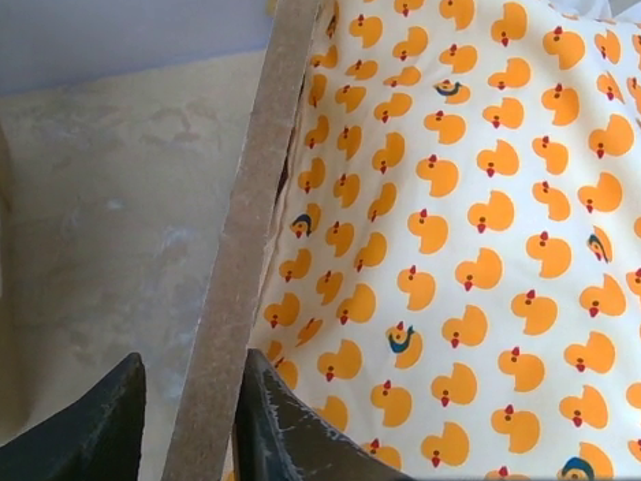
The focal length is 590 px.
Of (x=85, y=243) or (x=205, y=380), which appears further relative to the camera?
(x=85, y=243)

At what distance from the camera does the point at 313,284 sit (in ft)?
0.844

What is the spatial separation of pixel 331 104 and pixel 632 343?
163 millimetres

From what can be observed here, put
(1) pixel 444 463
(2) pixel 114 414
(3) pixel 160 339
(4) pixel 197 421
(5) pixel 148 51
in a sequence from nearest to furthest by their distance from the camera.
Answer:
(2) pixel 114 414, (4) pixel 197 421, (1) pixel 444 463, (3) pixel 160 339, (5) pixel 148 51

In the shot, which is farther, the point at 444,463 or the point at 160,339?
the point at 160,339

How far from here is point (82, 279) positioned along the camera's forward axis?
0.354 m

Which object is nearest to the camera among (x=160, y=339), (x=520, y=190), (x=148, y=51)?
(x=520, y=190)

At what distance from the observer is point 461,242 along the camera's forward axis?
0.823 feet

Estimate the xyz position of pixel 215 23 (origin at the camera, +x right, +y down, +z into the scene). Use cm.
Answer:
(-7.6, -15.4, 41.6)

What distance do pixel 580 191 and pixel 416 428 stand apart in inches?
4.71

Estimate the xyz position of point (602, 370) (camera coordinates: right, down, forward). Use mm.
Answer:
(107, 50, 242)

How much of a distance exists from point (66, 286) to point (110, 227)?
49 mm

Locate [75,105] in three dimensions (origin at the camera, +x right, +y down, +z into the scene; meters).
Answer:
(-0.177, -0.098, 0.406)

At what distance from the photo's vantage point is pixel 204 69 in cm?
44.2

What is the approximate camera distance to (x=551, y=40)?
26.9cm

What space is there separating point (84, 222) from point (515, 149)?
261 mm

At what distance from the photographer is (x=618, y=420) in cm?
23.7

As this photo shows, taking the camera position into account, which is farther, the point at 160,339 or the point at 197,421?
the point at 160,339

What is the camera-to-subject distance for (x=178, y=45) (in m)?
0.422

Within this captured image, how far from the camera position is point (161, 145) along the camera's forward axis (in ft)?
1.336

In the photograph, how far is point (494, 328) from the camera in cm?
24.3

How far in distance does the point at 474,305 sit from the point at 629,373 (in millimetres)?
63

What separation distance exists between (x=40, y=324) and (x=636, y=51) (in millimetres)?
343
